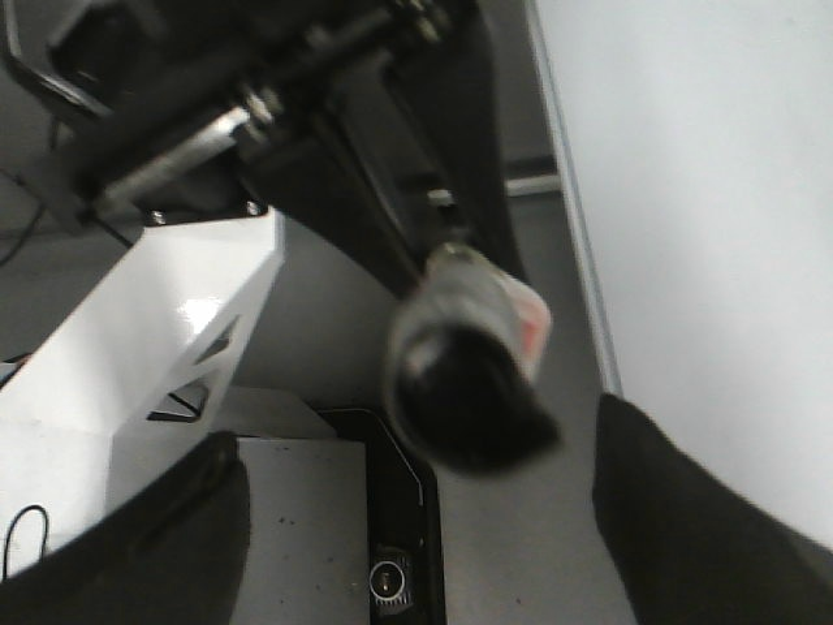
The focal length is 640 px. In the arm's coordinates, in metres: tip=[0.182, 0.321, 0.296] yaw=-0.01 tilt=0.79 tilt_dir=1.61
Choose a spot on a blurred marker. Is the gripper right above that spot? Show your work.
Blurred marker: pixel (470, 358)
Where the gripper would land: (428, 473)
Offset right in the image ≈ 0.008 m
Offset up in the image ≈ 0.012 m
Image right, in the arm's axes = (cos(yaw), sin(yaw)) = (cos(-0.01), sin(-0.01)) = (1.000, -0.010)
Image up, in the arm's axes = (-sin(yaw), cos(yaw)) = (0.010, 1.000)
Move = offset right * image right + offset up * image up = 0.008 * (1.000, -0.010) + 0.012 * (0.010, 1.000) = (0.008, 0.012) m
New position = tip + move = (0.182, 0.321) + (0.008, 0.012) = (0.190, 0.333) m
Distance to move = sqrt(0.008^2 + 0.012^2) = 0.014 m
Lined up (within 0.02 m)? 0.014 < 0.02, so yes
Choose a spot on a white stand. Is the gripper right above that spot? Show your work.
White stand: pixel (156, 326)
Where the gripper would land: (428, 473)
Offset right in the image ≈ -0.225 m
Offset up in the image ≈ 0.172 m
Image right, in the arm's axes = (cos(yaw), sin(yaw)) = (cos(-0.01), sin(-0.01)) = (1.000, -0.010)
Image up, in the arm's axes = (-sin(yaw), cos(yaw)) = (0.010, 1.000)
Move = offset right * image right + offset up * image up = -0.225 * (1.000, -0.010) + 0.172 * (0.010, 1.000) = (-0.223, 0.174) m
New position = tip + move = (0.182, 0.321) + (-0.223, 0.174) = (-0.041, 0.495) m
Distance to move = sqrt((-0.223)^2 + 0.174^2) = 0.283 m
Lined up (within 0.02 m)? 0.283 >= 0.02, so no
